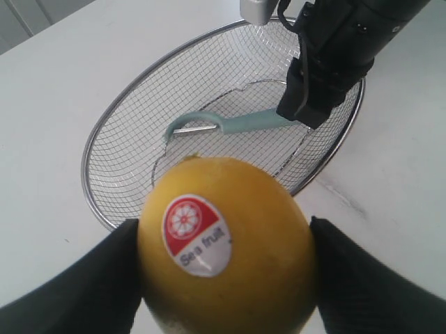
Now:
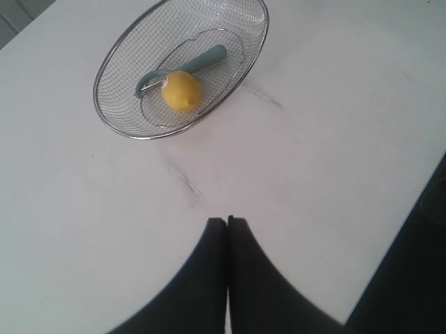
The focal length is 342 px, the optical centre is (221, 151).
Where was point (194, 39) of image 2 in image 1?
[243, 89]
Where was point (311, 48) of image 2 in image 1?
[416, 131]
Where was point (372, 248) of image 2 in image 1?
out of view
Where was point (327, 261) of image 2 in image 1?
out of view
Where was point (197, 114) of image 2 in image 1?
hidden
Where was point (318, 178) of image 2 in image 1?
out of view
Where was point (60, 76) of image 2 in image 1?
[58, 109]
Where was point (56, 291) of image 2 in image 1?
out of view
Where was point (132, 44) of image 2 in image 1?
[158, 84]
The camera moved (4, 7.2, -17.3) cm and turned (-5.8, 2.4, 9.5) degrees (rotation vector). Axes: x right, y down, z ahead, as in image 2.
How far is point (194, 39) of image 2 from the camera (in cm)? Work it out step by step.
In image 1: (243, 89)
Lens distortion: small
Corrected for the turn = (243, 89) rotated by (5.8, -2.4, -9.5) degrees = (215, 51)
Parallax in x = 215 - 194 = 21 px
Pixels from centre = 215 - 221 = -6 px
Depth = (focal length × move right - pixels from centre × move ahead) / parallax = (342 × 4 - (-6) × (-17.3)) / 21 = (1368 - 103.8) / 21 = 1264.2 / 21 = 60.2 cm
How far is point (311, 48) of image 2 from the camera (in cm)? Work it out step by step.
In image 1: (416, 131)
Lens distortion: small
Corrected for the turn = (416, 131) rotated by (5.8, -2.4, -9.5) degrees = (392, 66)
Parallax in x = 392 - 311 = 81 px
Pixels from centre = 392 - 221 = 171 px
Depth = (focal length × move right - pixels from centre × move ahead) / parallax = (342 × 4 - 171 × (-17.3)) / 81 = (1368 - (-2958.3)) / 81 = 4326.3 / 81 = 53.4 cm
